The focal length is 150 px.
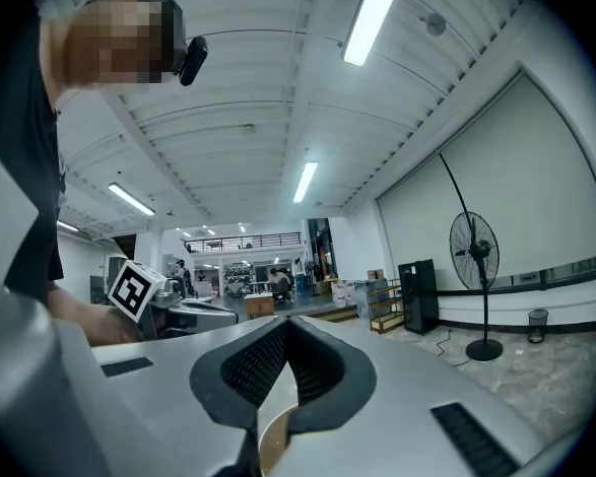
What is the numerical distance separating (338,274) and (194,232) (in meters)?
4.88

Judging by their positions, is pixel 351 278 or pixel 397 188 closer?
pixel 397 188

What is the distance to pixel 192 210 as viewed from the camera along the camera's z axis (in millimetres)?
3157

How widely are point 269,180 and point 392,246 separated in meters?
2.90

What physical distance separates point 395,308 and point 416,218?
1.77m

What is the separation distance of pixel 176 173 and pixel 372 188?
3.82 metres

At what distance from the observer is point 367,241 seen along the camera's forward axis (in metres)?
3.61

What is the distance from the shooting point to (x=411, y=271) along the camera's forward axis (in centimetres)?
193.9

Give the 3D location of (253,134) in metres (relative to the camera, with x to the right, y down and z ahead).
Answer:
(-0.561, -1.355, 1.720)

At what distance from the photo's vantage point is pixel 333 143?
6.817 ft

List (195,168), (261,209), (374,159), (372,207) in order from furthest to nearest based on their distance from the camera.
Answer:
(261,209) → (372,207) → (374,159) → (195,168)

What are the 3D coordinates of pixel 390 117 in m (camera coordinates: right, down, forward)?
(1.273, -1.647, 1.609)

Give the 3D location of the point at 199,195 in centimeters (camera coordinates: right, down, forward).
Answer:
(-203.4, -91.5, 277.0)

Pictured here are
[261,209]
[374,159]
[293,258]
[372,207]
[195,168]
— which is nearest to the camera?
[195,168]

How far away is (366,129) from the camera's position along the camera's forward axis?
183.6 centimetres

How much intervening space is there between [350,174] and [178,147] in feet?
9.83

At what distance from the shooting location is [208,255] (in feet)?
15.11

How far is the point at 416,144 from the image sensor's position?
1.88 metres

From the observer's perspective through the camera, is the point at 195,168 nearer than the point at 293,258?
Yes

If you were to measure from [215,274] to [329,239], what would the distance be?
4.09m

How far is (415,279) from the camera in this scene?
1864 millimetres

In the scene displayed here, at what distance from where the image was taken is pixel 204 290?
3.56 metres

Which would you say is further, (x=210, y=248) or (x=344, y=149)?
(x=210, y=248)
